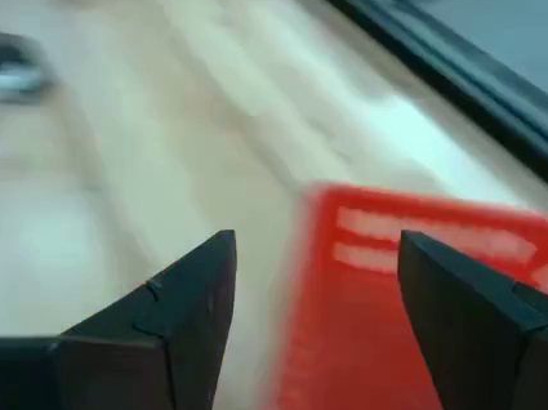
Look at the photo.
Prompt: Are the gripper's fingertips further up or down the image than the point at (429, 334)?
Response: Up.

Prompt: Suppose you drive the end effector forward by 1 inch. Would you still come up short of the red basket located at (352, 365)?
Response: Yes.

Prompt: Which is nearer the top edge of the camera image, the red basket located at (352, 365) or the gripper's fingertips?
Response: The gripper's fingertips.

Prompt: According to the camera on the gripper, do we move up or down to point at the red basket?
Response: down

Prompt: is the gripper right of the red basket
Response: No.

